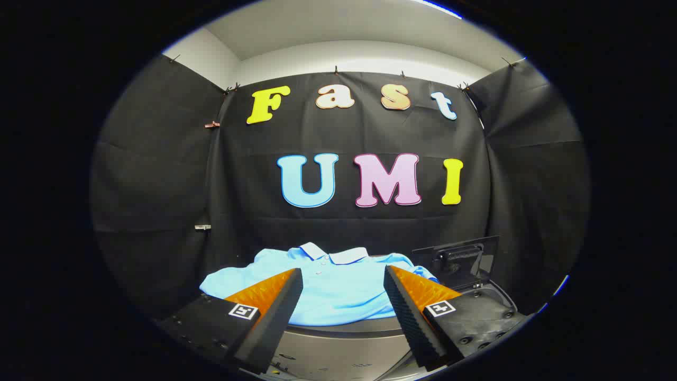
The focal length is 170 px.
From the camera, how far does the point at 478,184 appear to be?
86.4 centimetres

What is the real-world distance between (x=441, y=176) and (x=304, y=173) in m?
0.78

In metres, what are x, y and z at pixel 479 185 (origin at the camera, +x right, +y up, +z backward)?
(0.893, 0.091, -0.863)

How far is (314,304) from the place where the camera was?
0.20 m

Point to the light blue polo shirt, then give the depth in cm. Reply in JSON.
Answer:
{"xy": [338, 293], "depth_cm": 23.2}

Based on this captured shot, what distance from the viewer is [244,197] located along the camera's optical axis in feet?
2.86

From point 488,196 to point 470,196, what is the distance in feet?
0.60

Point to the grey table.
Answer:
[344,328]

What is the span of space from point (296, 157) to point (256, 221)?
1.510 feet

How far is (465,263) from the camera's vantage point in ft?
1.36

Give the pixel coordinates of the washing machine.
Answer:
[338, 356]

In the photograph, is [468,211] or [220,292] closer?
[220,292]

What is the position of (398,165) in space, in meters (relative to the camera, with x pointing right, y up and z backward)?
(0.304, 0.199, -0.898)

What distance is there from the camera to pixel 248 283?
0.24m

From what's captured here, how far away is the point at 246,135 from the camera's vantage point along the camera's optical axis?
2.848ft

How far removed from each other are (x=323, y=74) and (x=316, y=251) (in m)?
1.21

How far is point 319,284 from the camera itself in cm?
26.5

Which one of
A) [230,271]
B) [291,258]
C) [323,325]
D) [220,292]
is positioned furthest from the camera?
[291,258]

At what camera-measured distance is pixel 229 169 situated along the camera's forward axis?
0.86 meters

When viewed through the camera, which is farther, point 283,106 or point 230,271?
point 283,106
